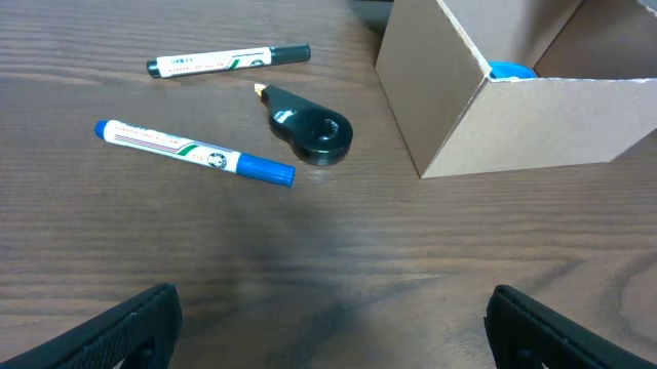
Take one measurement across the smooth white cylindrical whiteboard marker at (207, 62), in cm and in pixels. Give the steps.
True span ≈ 14.0 cm
Endpoints: (147, 68), (310, 53)
Span in the image = √((310 - 147)² + (68 - 53)²) = 164 px
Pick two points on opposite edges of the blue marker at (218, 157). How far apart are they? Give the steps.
True span ≈ 13.9 cm
Endpoints: (95, 126), (292, 176)
Span in the image = √((292 - 95)² + (176 - 126)²) = 203 px
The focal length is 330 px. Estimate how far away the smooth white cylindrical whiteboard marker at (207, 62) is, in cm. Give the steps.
Depth = focal length × true span / span in the image = 330 × 14.0 / 164 = 28.2 cm
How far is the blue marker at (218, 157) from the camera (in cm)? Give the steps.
Depth = focal length × true span / span in the image = 330 × 13.9 / 203 = 22.6 cm
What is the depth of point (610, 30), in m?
0.29
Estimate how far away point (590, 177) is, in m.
0.29
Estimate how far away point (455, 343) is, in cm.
19.5
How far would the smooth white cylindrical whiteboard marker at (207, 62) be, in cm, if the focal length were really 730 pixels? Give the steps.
Depth = focal length × true span / span in the image = 730 × 14.0 / 164 = 62.3 cm
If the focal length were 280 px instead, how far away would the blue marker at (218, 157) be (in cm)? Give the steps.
Depth = focal length × true span / span in the image = 280 × 13.9 / 203 = 19.2 cm
